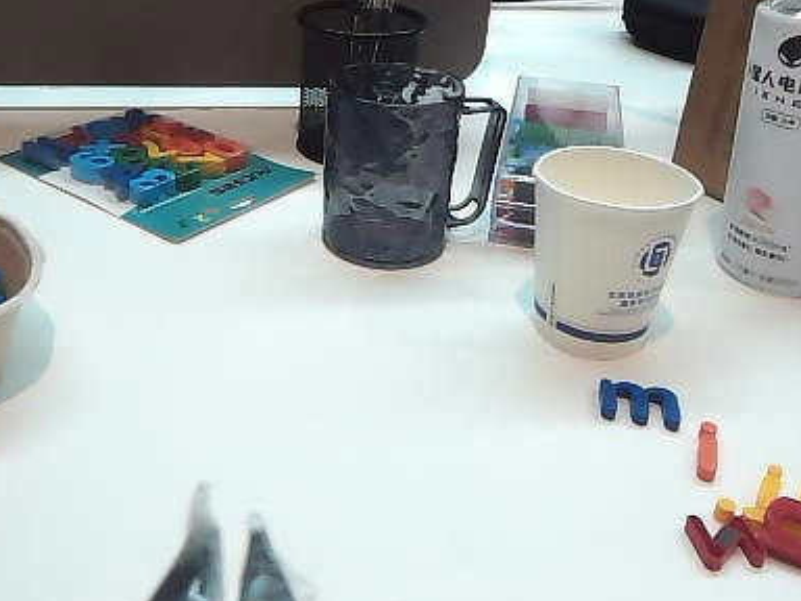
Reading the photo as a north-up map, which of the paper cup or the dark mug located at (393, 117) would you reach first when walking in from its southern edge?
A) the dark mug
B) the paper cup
B) the paper cup
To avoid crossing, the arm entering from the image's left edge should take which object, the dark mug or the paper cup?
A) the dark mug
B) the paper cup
A) the dark mug
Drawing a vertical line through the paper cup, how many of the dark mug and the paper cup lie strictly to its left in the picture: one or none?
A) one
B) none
A) one
